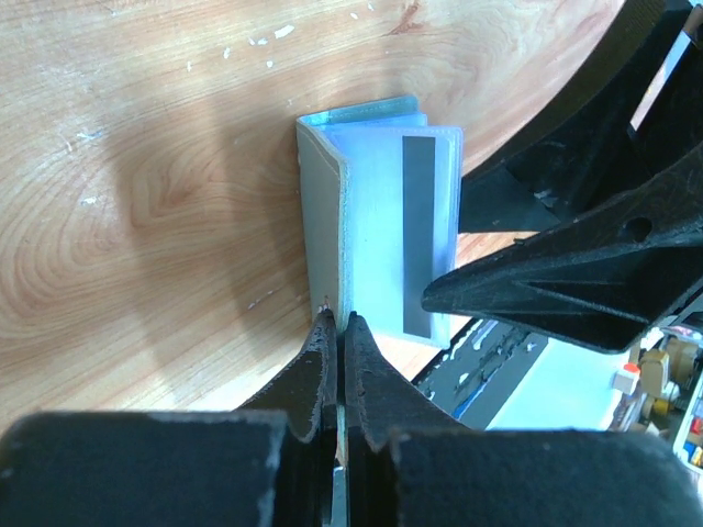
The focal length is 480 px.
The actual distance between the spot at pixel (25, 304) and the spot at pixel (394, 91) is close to 0.173 m.
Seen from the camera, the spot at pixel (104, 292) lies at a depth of 0.147 m.
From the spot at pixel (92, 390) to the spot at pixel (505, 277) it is 0.143 m.
